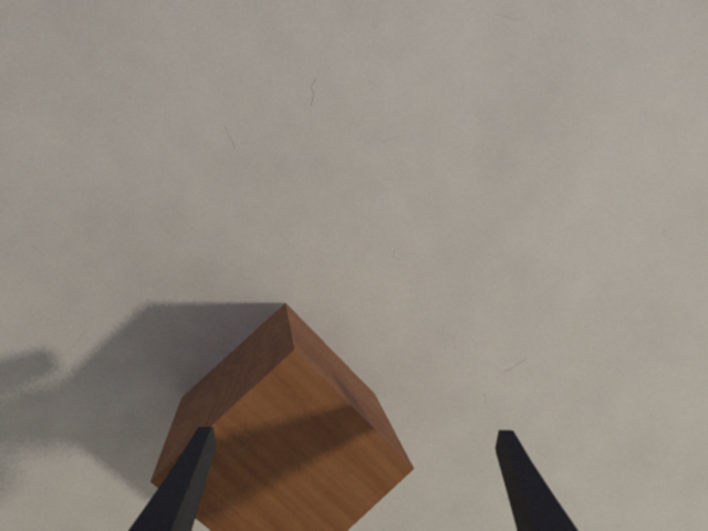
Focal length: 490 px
how far is the hand from the spot at pixel column 457, row 385 at the finger tips

approx. 10 cm

Is the closest approach of the TCP's axis to the block seen at column 287, row 436 within 1 cm?

no

Is the spot at pixel column 28, row 361 less than 6 cm from where the fingers end?

no

Whether the spot at pixel column 676, row 312 is to the gripper's right.

yes

Along the gripper's pointing direction, how far is the fingertip plane from the block seen at column 287, row 436?

approx. 1 cm

Ignoring left-right and up-down, how far ahead of the fingers along the approach axis is the spot at pixel column 676, row 312?

approx. 10 cm

